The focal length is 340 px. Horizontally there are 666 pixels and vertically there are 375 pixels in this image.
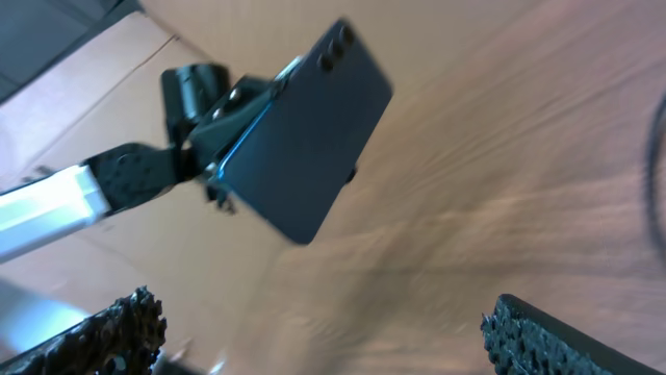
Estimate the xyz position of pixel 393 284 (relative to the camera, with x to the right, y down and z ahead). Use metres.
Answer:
(0.080, 0.125, 0.425)

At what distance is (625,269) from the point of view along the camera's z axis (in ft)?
0.695

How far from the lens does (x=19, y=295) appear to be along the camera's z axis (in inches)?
35.11

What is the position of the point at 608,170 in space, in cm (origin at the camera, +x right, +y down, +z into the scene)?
(21.5, -1.2, 25.8)

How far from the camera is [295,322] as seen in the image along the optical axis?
24.98 inches

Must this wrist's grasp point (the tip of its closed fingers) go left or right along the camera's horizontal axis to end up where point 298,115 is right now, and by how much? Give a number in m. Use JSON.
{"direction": "left", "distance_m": 0.020}

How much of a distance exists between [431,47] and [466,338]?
1.826 feet

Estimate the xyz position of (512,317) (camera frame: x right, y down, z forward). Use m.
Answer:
(0.046, 0.033, 0.085)

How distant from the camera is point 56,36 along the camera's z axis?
228.8cm

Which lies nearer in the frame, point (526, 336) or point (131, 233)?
point (526, 336)

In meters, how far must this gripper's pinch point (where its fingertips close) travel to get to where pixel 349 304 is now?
0.424

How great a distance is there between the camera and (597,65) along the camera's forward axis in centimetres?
32.8

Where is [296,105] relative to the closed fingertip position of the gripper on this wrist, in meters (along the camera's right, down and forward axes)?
(-0.021, -0.085, 0.116)

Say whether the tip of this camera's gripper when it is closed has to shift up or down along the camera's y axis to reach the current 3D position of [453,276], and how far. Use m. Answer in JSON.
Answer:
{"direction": "down", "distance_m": 0.057}

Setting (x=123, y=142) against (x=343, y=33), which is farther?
(x=123, y=142)

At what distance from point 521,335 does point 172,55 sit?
4.016ft

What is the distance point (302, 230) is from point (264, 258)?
863 millimetres

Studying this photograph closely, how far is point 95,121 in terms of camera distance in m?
0.951

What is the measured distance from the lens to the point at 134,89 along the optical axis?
1.008 m

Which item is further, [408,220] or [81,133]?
[81,133]

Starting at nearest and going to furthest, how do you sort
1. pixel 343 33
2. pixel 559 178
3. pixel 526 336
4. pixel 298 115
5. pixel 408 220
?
pixel 526 336 → pixel 298 115 → pixel 343 33 → pixel 559 178 → pixel 408 220

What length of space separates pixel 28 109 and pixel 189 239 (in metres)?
0.549

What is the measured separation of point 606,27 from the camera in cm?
34.8

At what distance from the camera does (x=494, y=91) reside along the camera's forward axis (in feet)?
1.547

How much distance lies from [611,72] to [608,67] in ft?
0.037

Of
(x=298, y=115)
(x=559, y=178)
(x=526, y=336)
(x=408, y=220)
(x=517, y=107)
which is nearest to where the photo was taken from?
(x=526, y=336)

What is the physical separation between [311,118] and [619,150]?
240 millimetres
